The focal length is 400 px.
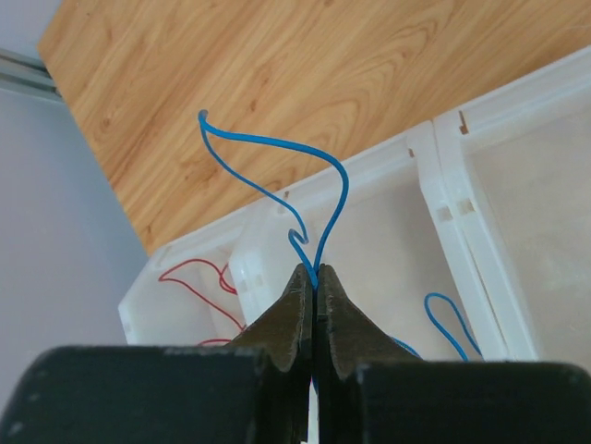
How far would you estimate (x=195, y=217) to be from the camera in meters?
0.36

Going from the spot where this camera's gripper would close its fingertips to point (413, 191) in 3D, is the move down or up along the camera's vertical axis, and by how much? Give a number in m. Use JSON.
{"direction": "up", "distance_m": 0.039}

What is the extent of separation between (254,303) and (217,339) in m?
0.13

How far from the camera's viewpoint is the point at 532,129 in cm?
21.6

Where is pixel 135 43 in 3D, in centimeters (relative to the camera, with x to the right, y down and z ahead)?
(-15.4, -17.3, 39.4)

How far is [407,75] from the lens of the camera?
26.4 centimetres

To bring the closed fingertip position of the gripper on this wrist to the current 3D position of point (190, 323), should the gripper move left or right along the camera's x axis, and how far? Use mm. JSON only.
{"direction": "left", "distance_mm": 94}

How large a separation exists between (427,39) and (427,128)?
7.7 centimetres

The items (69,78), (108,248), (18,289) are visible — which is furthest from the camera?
(69,78)

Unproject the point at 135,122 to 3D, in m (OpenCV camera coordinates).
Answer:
(-0.155, -0.096, 0.397)

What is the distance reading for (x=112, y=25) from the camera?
41.0 centimetres

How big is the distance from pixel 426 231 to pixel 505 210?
1.97 inches

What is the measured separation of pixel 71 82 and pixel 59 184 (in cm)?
11.3

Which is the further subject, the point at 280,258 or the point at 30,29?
the point at 30,29

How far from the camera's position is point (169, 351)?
3.5 centimetres

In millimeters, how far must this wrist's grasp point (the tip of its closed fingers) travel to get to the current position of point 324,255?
148

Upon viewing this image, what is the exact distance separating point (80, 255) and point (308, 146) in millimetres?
252

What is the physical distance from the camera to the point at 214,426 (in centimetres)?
3.1

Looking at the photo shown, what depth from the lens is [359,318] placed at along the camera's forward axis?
0.09 metres

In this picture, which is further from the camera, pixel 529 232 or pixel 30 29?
pixel 30 29

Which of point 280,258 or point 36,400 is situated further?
point 280,258

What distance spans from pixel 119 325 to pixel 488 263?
1.077 feet

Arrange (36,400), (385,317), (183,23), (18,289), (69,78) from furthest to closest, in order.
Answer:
(69,78), (183,23), (18,289), (385,317), (36,400)

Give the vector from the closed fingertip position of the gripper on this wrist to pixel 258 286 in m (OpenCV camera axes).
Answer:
(-0.029, 0.019, 0.086)

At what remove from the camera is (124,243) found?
435 millimetres

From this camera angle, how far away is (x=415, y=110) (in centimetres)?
26.3

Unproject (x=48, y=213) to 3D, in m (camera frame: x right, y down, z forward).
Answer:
(-0.237, -0.008, 0.397)
